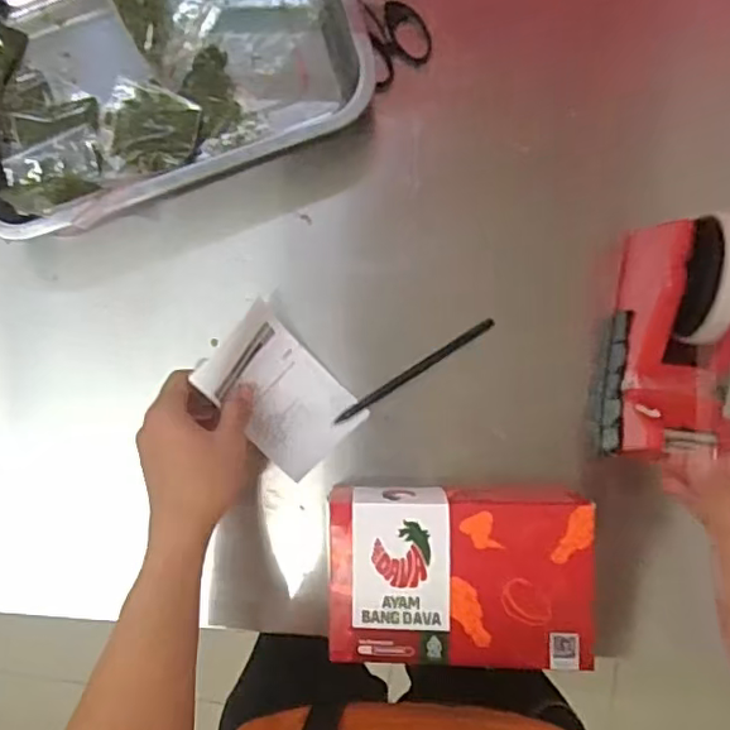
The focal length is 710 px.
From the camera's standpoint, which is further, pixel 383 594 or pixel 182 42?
pixel 182 42

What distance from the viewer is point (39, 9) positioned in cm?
56.3

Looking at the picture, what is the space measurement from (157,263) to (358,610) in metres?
0.795

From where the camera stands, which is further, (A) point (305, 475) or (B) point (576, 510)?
(A) point (305, 475)

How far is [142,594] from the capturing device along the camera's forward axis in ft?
1.299

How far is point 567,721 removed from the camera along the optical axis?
614 millimetres

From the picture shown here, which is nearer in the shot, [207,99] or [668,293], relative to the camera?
[668,293]

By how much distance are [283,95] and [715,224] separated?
31.5 centimetres

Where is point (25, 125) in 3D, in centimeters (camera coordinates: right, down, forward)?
(-26.9, -18.7, 54.6)

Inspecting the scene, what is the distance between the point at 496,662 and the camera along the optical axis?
1.548 feet

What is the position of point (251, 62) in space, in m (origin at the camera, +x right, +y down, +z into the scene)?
(-0.090, -0.231, 0.559)

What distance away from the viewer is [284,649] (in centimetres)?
65.5

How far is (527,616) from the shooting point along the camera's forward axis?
476 millimetres

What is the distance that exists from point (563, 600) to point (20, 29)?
0.592 metres

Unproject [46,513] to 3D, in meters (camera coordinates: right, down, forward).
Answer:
(-0.755, 0.352, 1.568)

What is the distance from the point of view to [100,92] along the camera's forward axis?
0.556 metres

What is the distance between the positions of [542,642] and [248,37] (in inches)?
19.33

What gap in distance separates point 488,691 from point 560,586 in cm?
26.9

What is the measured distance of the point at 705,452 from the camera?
0.441m

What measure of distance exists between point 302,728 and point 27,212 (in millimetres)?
436

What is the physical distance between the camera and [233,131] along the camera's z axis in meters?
0.553
